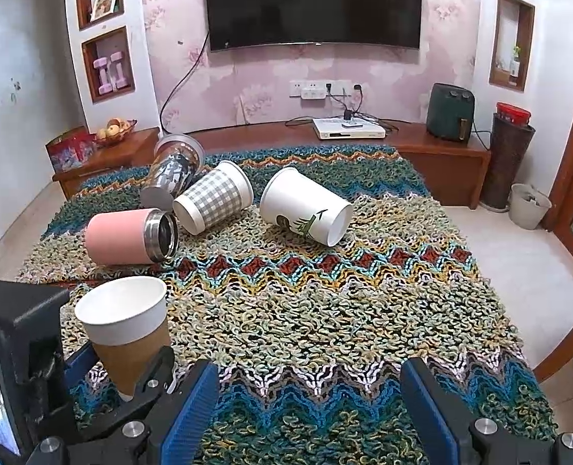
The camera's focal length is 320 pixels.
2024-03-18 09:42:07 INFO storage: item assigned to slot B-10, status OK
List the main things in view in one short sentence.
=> Several cups and tumblers are on a multicoloured cloth, with a television, a wooden bench and a bin behind.
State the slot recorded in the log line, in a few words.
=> Slot B-10.
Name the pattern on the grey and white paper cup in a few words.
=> A checked pattern.
Tell me the distance between the floor seen at (x=527, y=267) and pixel (x=208, y=171). Use m.
=> Around 1.441 m.
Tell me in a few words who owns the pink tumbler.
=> Can't tell from the photo.
